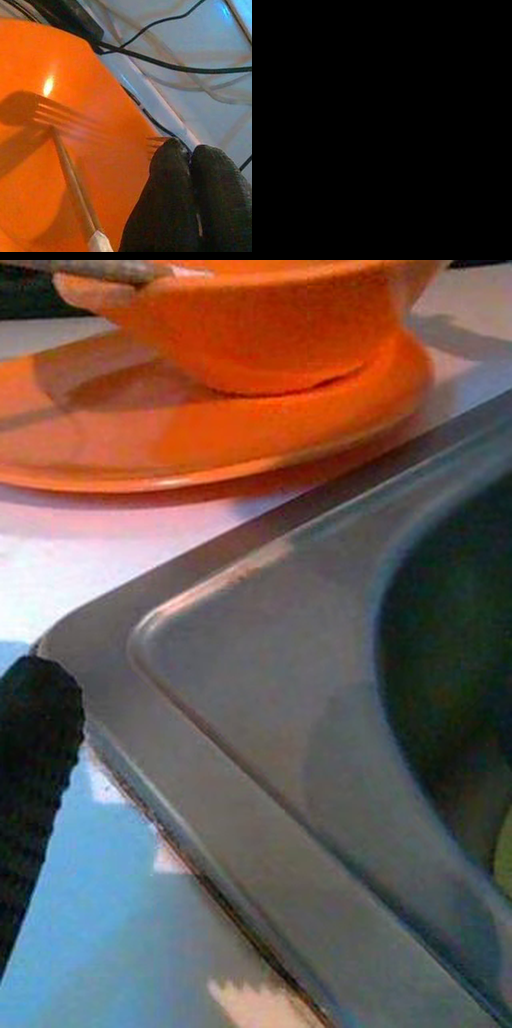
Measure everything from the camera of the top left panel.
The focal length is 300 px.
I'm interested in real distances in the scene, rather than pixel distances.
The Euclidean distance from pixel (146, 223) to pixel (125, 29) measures 39.3cm.
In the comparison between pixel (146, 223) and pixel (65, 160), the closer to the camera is pixel (146, 223).
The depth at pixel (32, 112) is 20.5cm.
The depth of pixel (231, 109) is 46.5cm.
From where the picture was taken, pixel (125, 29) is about 42.5cm away.
